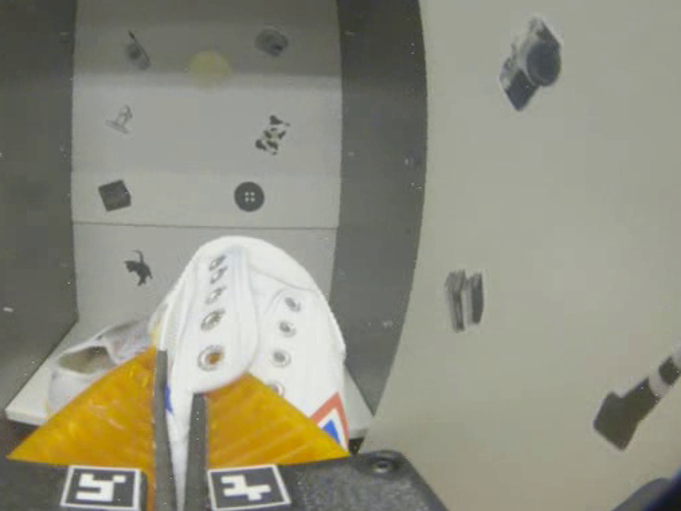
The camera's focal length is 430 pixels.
Depth comparison between the spot at (370, 195) and the spot at (206, 236): which is farther?
spot at (206, 236)
How far back from the lens is the spot at (49, 296)? (Unit: centimeters) Just the number.
43.0
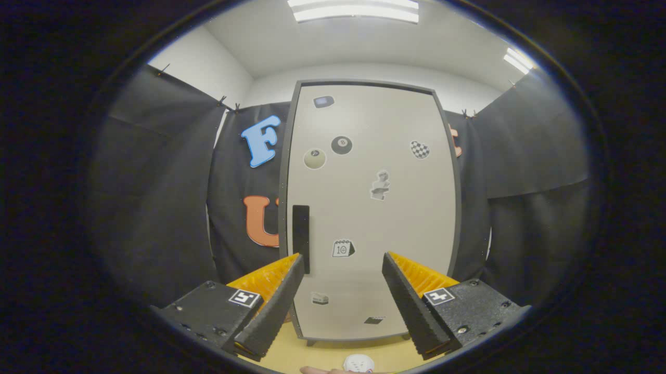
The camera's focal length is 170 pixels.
Depth comparison between the spot at (327, 81) and the spot at (475, 151): which is farther?
spot at (475, 151)
How far back from the lens is the spot at (336, 87)? (Unit: centimeters) Just the number.
36.7
